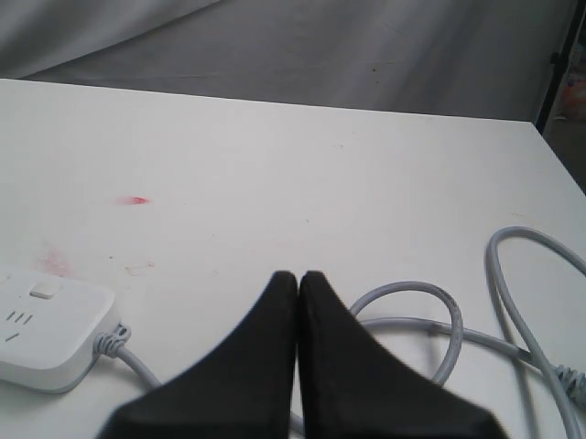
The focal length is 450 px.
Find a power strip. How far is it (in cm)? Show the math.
Location: (53, 315)
Opposite edges: (38, 390), (63, 278)
Apparent span = sqrt((63 - 38)**2 + (390 - 278)**2) = 115 px
Physical span ~ 7.3 cm
Depth = focal length * physical span / apparent span = 450 * 7.3 / 115 = 28.6 cm
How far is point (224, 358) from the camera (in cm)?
7.4
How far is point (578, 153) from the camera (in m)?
1.957
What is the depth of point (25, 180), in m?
0.484
